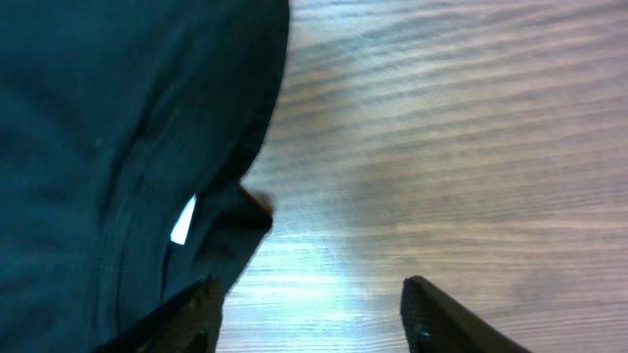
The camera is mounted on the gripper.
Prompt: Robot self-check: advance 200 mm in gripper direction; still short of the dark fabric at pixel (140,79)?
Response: no

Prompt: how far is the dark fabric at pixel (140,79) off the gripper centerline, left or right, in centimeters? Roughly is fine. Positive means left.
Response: 9

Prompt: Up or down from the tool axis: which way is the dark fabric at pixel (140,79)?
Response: up

